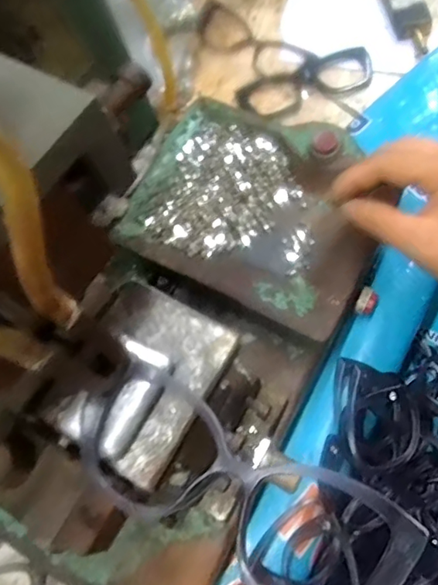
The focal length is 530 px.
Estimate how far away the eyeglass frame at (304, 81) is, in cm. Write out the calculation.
Opposite edges: (235, 100), (371, 61)
Physical size ~ 16.0 cm
Size in pixels = sqrt((371 - 235)**2 + (100 - 61)**2) = 141 px
Distance = focal length * physical size / size in pixels = 530 * 16.0 / 141 = 60.1 cm
